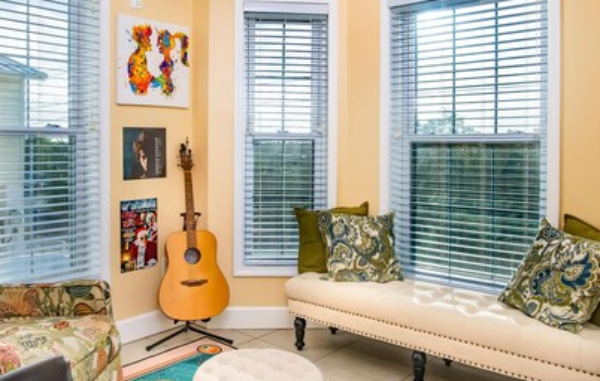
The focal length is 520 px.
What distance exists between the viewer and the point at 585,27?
113 inches

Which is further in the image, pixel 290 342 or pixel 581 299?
pixel 290 342

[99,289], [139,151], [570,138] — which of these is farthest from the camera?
[139,151]

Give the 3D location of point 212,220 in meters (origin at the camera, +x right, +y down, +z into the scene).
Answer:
(-0.63, 0.21, 3.78)

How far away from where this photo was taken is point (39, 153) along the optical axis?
3.01 meters

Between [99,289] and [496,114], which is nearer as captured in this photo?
[99,289]

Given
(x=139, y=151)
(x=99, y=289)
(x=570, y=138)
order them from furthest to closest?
(x=139, y=151) → (x=570, y=138) → (x=99, y=289)

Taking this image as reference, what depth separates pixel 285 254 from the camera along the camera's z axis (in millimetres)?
3858

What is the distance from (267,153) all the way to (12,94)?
5.58 feet

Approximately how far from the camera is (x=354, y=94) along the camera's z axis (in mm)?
3715

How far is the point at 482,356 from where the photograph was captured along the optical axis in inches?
105

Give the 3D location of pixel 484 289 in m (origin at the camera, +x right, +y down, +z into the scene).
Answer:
(1.12, 0.59, 3.28)

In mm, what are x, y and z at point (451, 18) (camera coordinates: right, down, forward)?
(959, -1092, 3323)

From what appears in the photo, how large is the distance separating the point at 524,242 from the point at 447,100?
0.98 m

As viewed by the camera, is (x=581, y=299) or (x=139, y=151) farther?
(x=139, y=151)

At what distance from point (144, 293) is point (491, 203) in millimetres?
2356

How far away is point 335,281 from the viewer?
3.27 metres

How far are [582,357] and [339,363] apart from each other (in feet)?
4.44

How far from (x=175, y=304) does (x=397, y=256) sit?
4.94ft

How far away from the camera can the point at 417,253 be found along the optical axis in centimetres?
357

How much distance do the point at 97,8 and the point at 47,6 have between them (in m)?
0.32

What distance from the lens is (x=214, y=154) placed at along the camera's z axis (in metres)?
3.74

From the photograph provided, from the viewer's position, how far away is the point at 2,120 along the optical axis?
2824 millimetres
